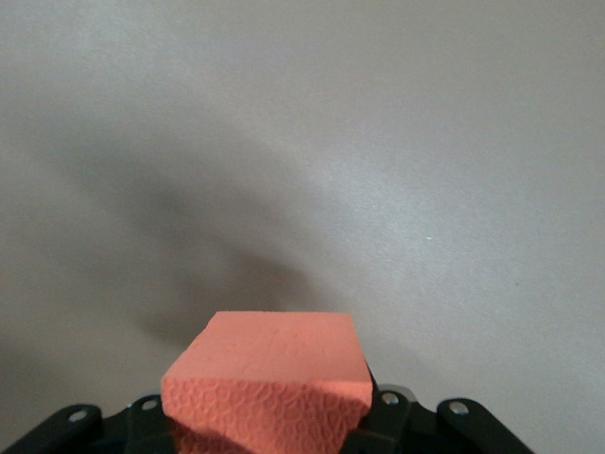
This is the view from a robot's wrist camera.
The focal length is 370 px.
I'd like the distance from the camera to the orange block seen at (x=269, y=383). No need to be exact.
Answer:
Roughly 10 cm.
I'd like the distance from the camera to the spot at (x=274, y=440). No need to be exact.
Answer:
About 10 cm from the camera.
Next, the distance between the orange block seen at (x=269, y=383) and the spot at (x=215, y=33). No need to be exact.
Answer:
Close to 20 cm.
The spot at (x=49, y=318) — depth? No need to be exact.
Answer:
Roughly 23 cm from the viewpoint.
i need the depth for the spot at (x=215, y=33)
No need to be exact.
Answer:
About 22 cm.
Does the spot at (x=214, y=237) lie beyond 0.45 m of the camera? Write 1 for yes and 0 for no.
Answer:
0
